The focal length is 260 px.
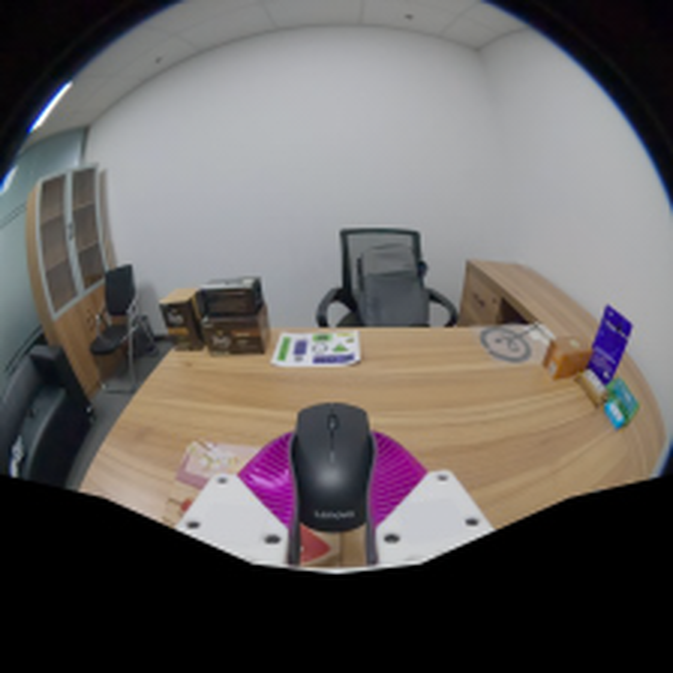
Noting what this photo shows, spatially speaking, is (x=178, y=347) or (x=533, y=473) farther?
(x=178, y=347)

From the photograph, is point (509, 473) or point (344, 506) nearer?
point (344, 506)

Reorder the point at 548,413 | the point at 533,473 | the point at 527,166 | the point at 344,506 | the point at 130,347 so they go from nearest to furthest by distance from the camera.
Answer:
the point at 344,506
the point at 533,473
the point at 548,413
the point at 527,166
the point at 130,347

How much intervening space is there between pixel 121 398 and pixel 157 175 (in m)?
1.751

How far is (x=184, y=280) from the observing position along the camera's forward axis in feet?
5.974

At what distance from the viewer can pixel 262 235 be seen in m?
1.648

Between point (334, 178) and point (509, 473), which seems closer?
point (509, 473)

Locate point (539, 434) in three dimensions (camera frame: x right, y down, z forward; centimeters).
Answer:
(37.5, 18.4, 34.8)

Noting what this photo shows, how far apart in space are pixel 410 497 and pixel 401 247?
1.279 meters

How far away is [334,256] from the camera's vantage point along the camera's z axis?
1.707 meters

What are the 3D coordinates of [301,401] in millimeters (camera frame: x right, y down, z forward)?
(-65, 123, 478)

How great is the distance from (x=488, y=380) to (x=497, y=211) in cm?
157.5

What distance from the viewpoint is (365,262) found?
3.985 ft

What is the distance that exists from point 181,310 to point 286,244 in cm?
124.3

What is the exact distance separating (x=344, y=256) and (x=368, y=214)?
1.574 ft

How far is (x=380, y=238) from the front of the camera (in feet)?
4.237

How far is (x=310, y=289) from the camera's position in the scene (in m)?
1.836

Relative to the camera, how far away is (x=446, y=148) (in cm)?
127.0

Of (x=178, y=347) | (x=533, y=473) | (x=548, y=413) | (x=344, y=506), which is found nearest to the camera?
(x=344, y=506)

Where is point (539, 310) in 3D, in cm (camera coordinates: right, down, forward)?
(76.5, -9.2, 76.9)

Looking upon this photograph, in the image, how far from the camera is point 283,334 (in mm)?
682

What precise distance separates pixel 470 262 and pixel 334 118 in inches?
48.15

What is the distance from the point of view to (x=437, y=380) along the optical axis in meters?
0.509
